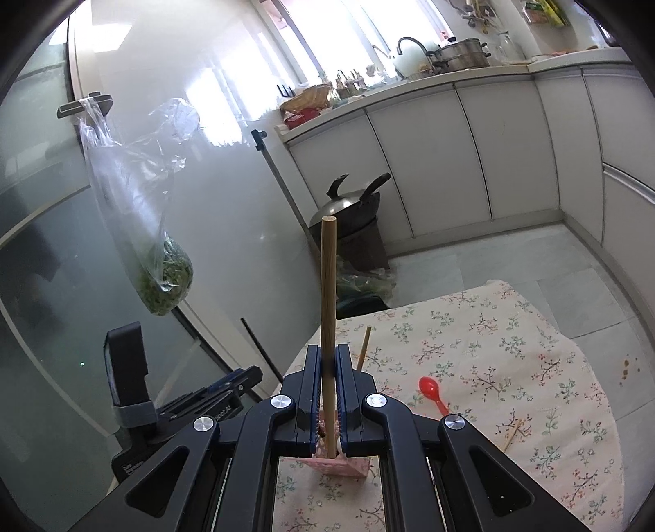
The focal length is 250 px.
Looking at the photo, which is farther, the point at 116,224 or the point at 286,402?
the point at 116,224

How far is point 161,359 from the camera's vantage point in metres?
0.352

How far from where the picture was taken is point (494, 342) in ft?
1.139

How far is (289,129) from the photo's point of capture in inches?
40.88

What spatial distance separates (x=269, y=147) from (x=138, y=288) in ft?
2.854

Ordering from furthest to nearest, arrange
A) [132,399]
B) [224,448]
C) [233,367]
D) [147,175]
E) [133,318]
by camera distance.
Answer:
[233,367] > [133,318] > [147,175] > [132,399] > [224,448]

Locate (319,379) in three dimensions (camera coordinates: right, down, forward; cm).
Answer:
(-0.4, 3.6, 9.5)

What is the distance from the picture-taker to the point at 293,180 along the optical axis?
1040mm

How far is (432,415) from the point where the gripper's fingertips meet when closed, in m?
0.280

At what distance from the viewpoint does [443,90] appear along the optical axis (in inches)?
27.47

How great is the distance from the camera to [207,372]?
1.417 feet

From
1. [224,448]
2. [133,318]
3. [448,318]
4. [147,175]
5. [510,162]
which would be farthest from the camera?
[510,162]

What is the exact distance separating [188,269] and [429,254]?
3.526 ft

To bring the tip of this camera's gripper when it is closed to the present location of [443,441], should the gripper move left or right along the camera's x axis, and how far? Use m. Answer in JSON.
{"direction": "right", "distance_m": 0.033}

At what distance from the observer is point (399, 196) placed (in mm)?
1048

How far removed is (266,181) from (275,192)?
0.061m

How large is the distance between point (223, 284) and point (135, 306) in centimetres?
30.6

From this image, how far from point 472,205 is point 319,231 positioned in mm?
701

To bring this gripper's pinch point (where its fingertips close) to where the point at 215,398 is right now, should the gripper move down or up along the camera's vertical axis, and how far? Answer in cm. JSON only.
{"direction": "down", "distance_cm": 4.7}

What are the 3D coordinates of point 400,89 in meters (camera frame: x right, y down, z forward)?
(0.284, -0.789, 0.744)

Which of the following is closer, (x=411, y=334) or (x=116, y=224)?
(x=116, y=224)

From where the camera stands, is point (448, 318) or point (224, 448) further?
point (448, 318)

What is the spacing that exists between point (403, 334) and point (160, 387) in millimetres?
452

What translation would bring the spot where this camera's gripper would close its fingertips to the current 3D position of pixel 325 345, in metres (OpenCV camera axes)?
(-0.003, -0.009, -0.012)

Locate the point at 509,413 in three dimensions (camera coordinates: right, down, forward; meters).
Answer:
(0.249, 0.174, 0.249)

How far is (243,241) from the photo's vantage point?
72.4 cm

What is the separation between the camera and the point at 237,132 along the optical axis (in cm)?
74.7
